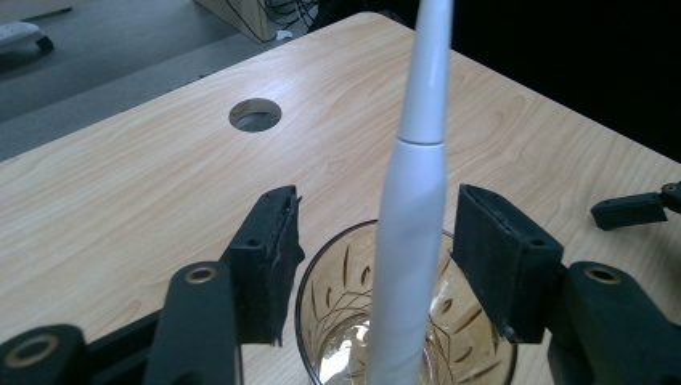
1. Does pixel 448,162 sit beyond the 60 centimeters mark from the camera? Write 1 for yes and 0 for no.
0
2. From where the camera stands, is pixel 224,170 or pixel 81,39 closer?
pixel 224,170
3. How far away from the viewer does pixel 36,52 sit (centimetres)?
142.3
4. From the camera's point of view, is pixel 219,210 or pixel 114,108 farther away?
pixel 114,108
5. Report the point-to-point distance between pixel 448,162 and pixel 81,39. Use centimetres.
181.3
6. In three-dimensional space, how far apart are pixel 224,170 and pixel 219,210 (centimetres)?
4.0
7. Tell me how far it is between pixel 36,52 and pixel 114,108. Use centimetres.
55.7
